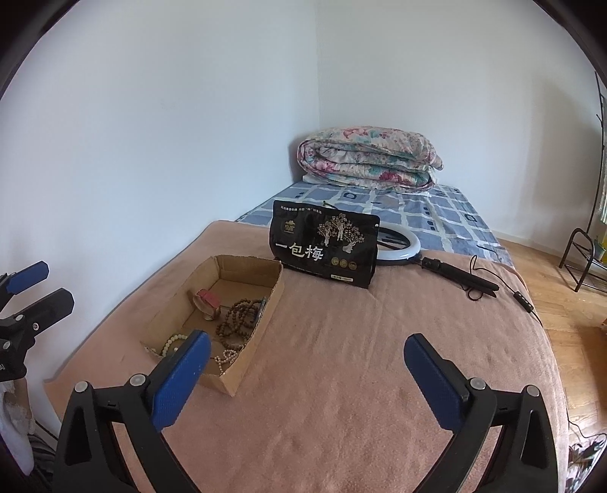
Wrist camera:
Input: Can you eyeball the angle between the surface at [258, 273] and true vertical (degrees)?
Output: 11
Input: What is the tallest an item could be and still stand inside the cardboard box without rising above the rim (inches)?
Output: 2
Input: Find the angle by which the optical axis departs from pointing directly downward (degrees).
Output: 61
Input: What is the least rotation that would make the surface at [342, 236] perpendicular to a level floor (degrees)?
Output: 11
